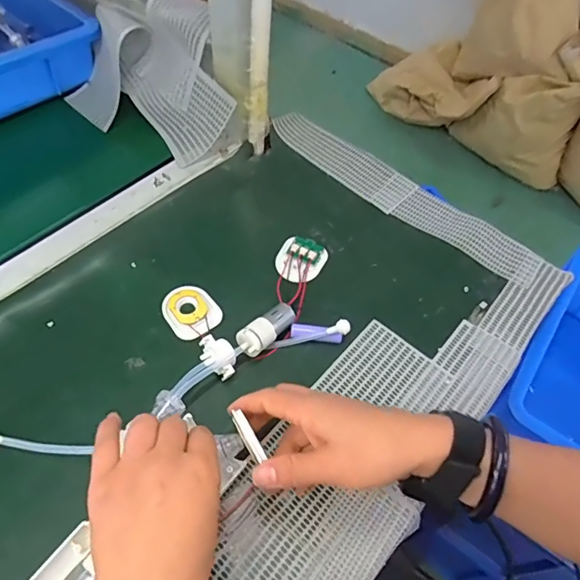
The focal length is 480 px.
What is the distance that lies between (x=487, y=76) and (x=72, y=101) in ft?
4.87

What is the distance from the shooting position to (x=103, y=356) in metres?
0.45

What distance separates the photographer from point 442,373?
459mm

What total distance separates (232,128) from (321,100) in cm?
166.8

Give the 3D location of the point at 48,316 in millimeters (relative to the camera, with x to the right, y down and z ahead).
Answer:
(-232, 26, 462)

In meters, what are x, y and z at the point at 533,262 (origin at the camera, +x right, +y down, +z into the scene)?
(0.275, -0.031, 0.543)

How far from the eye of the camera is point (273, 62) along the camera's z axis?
6.837 ft

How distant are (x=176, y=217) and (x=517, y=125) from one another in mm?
1393

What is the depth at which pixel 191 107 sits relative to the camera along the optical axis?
58.0 centimetres

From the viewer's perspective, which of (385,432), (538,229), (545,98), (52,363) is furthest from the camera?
(538,229)

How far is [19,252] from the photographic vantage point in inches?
19.59

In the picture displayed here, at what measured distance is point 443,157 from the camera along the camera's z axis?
1.76 metres

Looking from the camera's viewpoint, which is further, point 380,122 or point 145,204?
point 380,122

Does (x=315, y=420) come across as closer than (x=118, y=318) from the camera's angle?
Yes

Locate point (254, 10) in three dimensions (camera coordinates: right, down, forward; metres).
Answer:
(-0.036, -0.284, 0.489)

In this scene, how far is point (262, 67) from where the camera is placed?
0.53m

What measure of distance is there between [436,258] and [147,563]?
0.41m

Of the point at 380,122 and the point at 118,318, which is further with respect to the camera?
the point at 380,122

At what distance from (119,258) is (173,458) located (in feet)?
0.90

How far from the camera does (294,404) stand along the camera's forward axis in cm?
33.9

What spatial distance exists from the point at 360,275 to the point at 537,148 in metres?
1.36

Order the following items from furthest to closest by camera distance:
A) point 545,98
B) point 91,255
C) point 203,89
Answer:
point 545,98, point 203,89, point 91,255

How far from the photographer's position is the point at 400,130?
1.87m
